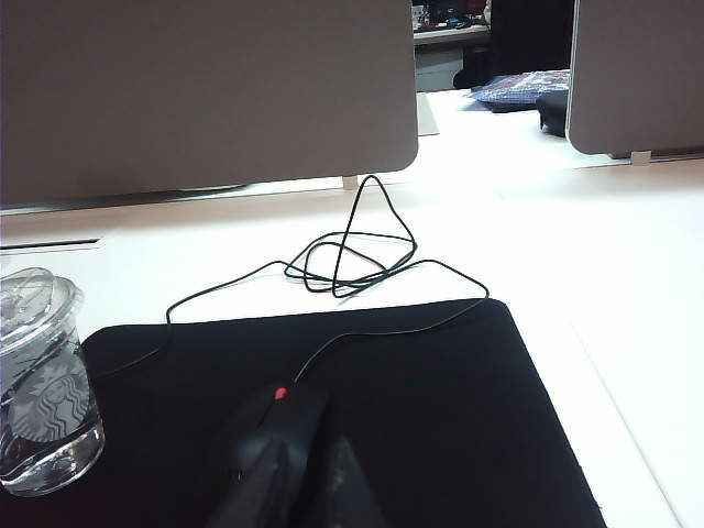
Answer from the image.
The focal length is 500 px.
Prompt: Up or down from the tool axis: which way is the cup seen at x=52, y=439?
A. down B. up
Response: A.

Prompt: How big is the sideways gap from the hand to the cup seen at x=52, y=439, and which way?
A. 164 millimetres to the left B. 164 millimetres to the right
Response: A.

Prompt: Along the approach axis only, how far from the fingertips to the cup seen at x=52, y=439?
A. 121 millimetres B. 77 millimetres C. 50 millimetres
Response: A.

